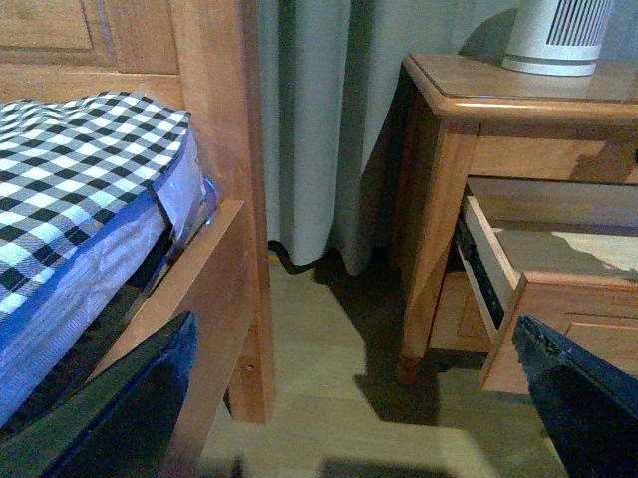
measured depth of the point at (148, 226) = 28.7 centimeters.
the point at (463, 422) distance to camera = 63.6 centimeters.
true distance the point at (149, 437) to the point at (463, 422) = 66.5 centimeters.
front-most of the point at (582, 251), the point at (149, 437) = The point at (149, 437).
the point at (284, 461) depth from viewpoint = 58.4 centimeters.
